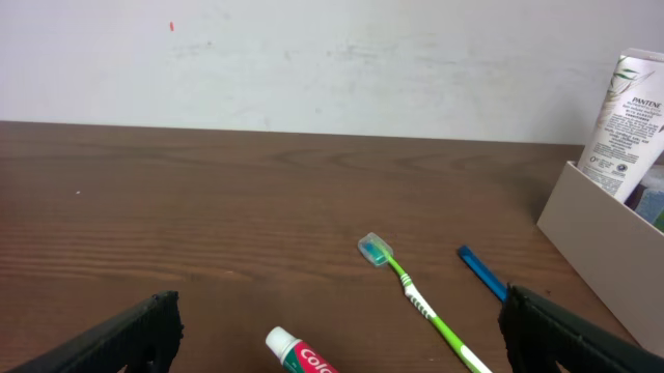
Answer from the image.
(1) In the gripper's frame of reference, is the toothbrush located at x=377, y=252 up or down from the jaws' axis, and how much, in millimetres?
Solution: down: 136
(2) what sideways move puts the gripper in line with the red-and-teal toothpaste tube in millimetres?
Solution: left: 22
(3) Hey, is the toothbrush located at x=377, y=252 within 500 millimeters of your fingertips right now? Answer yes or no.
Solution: yes
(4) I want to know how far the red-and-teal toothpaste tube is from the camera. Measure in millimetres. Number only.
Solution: 231
